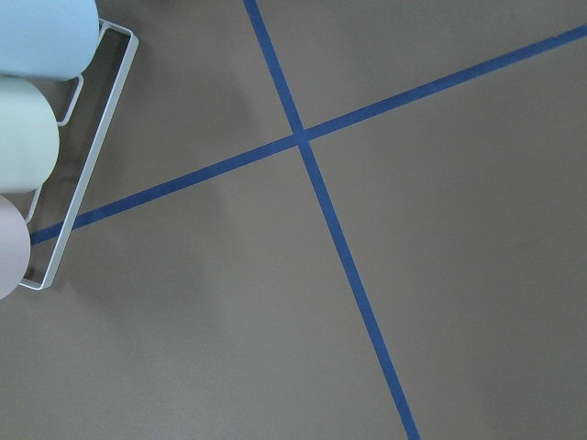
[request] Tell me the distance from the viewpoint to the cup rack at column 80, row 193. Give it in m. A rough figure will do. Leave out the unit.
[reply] 0.35
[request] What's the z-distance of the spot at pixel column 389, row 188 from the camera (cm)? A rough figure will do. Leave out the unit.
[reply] 36
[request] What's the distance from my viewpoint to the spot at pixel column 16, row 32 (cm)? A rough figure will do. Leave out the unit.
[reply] 23
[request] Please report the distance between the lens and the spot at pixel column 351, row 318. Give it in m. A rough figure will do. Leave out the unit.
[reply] 0.36
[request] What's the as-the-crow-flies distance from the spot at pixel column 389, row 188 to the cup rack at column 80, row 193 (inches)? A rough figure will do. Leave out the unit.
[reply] 10
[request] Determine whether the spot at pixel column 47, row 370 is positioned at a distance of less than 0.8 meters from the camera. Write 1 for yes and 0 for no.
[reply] 1
